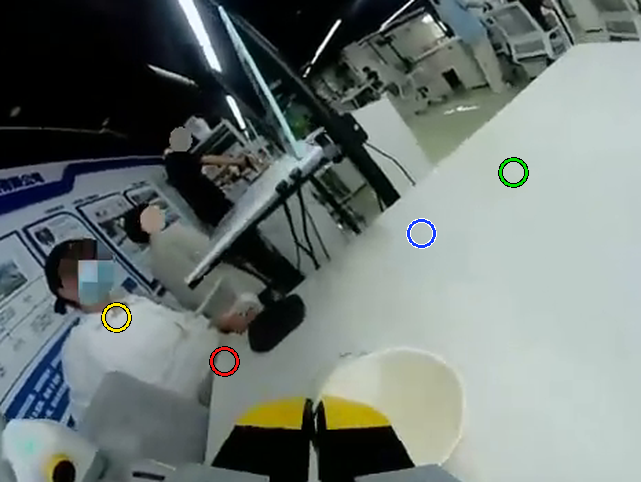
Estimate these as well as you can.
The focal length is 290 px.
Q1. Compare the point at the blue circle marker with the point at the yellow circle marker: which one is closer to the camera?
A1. The point at the blue circle marker

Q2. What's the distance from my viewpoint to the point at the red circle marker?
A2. 42.9 centimetres

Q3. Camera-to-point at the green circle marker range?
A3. 29.7 centimetres

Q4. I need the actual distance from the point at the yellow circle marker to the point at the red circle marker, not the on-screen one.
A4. 45.5 centimetres

